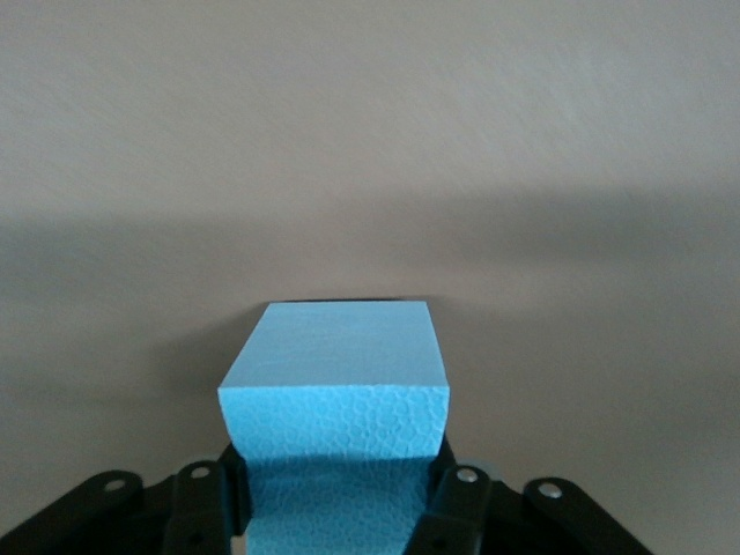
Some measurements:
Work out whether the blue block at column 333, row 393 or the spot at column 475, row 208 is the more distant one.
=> The spot at column 475, row 208
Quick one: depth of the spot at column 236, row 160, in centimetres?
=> 15.4 cm
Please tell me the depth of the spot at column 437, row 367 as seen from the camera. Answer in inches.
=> 5.1 in
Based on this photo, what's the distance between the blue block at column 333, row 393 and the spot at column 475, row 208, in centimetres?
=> 8.5 cm
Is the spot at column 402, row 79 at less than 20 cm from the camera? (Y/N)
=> Y
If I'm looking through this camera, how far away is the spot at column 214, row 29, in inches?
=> 5.7 in
